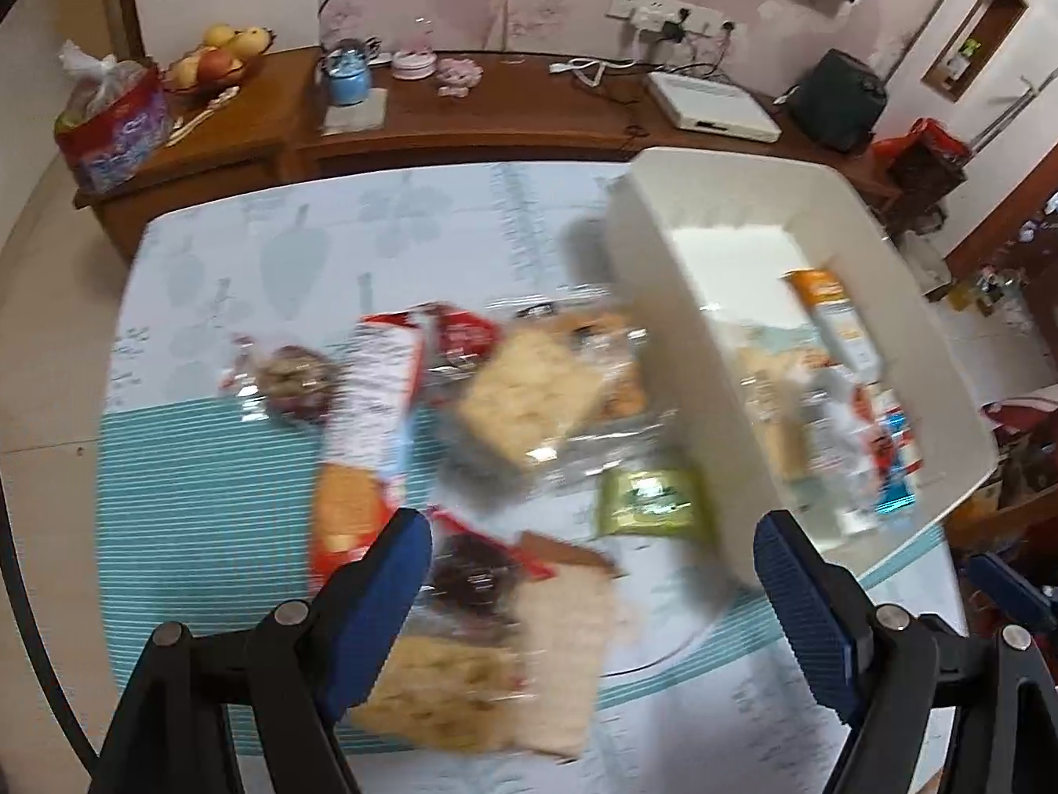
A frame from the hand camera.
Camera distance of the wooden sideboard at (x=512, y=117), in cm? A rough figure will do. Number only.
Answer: 90
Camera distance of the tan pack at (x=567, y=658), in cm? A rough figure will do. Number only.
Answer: 23
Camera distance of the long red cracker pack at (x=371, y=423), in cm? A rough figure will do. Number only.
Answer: 22
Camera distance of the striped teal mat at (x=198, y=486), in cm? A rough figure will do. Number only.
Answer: 23
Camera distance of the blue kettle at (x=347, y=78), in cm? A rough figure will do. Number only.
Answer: 76
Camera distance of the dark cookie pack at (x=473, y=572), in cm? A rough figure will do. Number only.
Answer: 24
